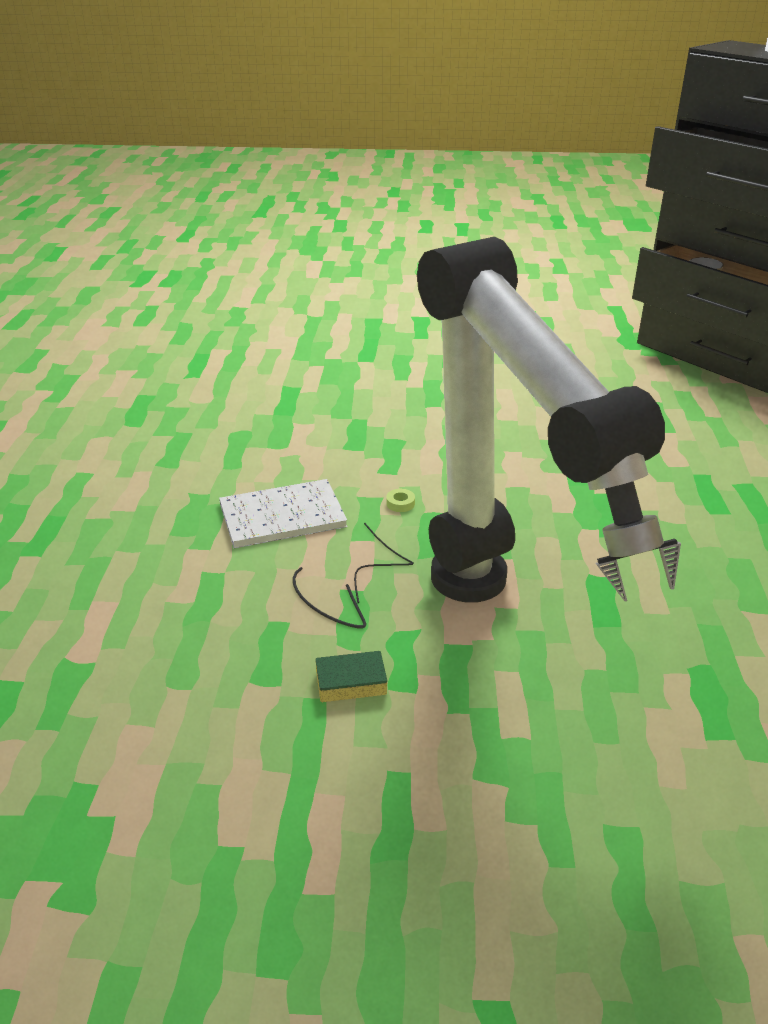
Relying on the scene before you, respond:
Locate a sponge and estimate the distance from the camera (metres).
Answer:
(351,676), 1.475 metres

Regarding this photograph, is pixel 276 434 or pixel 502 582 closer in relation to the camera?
pixel 502 582

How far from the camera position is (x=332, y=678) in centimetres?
147.1

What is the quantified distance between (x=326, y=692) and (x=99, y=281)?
2.021m

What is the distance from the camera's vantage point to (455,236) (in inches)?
131.52

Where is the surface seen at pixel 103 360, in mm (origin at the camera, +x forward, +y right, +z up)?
(2494, -773, 417)

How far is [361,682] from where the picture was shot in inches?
57.63

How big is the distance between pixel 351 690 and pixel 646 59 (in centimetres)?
372.1

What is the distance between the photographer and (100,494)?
1961 mm

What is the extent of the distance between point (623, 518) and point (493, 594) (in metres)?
0.457

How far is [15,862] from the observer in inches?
48.64

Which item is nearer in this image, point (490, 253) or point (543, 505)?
point (490, 253)

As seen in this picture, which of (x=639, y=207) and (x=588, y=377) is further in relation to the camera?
(x=639, y=207)

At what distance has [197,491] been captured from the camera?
1971 millimetres

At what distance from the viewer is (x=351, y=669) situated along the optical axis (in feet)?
4.880

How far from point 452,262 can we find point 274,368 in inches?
45.64

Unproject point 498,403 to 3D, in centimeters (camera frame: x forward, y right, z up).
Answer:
(229.8, 29.1, 27.5)

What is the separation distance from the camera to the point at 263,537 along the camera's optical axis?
1.816 metres
